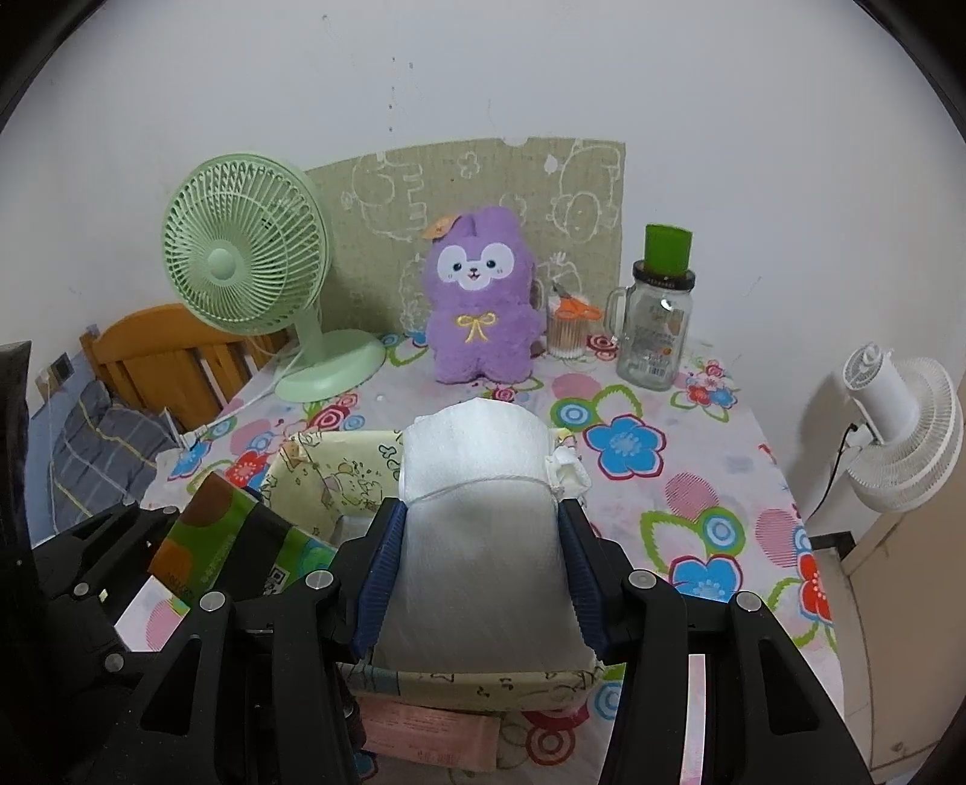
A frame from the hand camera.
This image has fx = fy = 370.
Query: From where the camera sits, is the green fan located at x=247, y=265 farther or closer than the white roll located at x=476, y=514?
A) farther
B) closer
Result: A) farther
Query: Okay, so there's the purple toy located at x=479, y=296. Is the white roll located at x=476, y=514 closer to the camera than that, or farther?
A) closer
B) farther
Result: A) closer
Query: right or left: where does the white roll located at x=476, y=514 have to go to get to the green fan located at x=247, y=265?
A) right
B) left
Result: B) left
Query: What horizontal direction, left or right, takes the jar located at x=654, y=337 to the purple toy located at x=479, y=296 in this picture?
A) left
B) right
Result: A) left
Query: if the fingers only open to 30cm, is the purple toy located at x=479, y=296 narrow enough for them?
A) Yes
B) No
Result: A) Yes
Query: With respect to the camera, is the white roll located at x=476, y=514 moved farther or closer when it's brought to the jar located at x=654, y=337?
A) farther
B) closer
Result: A) farther
